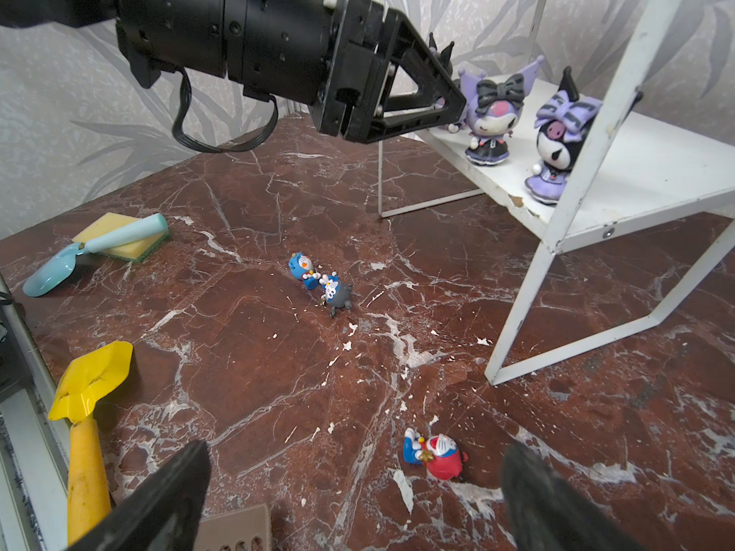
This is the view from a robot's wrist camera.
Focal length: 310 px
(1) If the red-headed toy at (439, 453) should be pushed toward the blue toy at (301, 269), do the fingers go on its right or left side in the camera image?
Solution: right
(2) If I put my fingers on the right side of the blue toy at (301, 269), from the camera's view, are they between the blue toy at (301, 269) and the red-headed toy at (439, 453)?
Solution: yes
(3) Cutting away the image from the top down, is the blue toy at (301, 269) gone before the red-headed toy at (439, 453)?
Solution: yes
